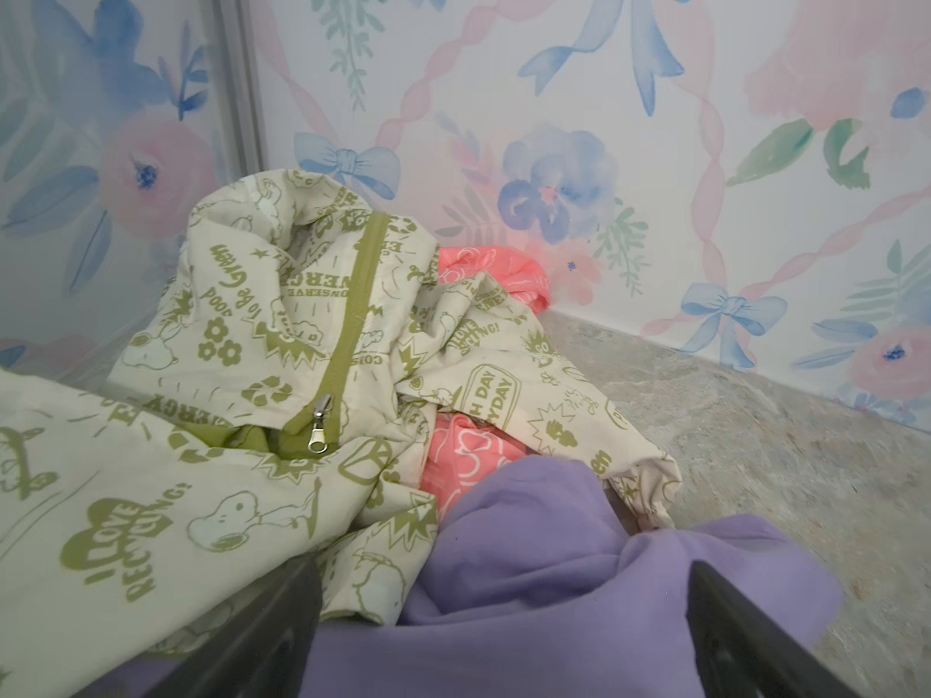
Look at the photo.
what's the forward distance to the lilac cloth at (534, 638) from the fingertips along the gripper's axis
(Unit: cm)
roughly 3.0 cm

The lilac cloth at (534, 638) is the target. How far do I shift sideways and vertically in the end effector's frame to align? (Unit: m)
right: 0.015 m, down: 0.073 m

